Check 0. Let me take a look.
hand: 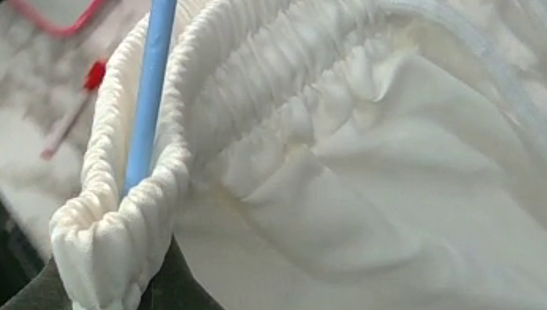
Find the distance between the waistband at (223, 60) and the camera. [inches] 6.0 inches
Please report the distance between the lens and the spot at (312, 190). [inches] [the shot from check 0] 7.2 inches
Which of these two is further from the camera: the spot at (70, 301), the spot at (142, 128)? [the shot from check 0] the spot at (142, 128)
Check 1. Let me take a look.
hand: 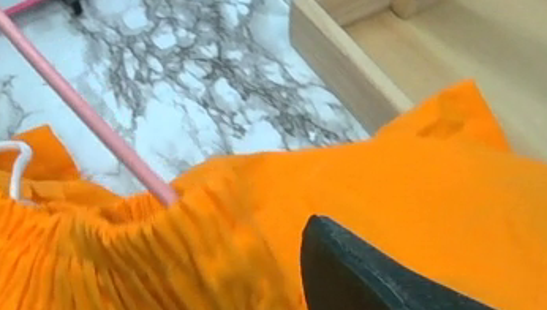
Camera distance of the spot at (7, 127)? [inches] 22.4 inches
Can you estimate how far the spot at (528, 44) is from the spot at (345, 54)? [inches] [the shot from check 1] 6.8 inches
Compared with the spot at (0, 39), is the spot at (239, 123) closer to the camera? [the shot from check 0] yes
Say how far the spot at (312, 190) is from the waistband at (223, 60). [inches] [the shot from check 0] 1.8 inches
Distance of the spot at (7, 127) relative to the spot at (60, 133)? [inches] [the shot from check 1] 2.0 inches
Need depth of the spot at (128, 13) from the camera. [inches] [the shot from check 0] 25.4 inches
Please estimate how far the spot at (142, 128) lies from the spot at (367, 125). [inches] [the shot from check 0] 3.6 inches
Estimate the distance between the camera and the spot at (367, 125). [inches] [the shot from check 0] 7.6 inches
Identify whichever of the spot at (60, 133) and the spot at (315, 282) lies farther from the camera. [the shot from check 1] the spot at (60, 133)
